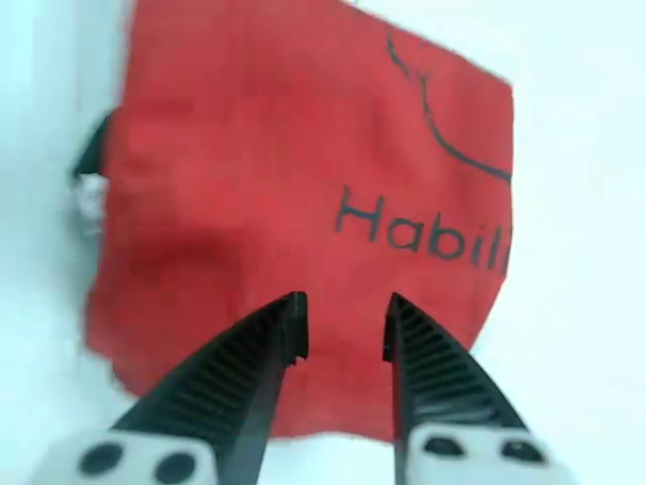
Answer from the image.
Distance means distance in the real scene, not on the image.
<question>distance the spot at (x=422, y=250) and the spot at (x=206, y=410)
Tell me briefly.</question>
<answer>Roughly 171 mm.</answer>
<question>Which is farther away in this picture, the spot at (x=37, y=356) or the spot at (x=206, y=410)? Tell me briefly.</question>
<answer>I think the spot at (x=37, y=356).</answer>
<question>Estimate the true distance between the spot at (x=24, y=308) and the spot at (x=131, y=420). Tell me briefly.</question>
<answer>I'd say 189 mm.</answer>
<question>The spot at (x=131, y=420) or the spot at (x=105, y=71): which one is farther away from the camera? Tell me briefly.</question>
<answer>I think the spot at (x=105, y=71).</answer>
<question>What's the distance to the spot at (x=24, y=308) from the camera position? Tell me briefly.</question>
<answer>It's about 229 mm away.</answer>
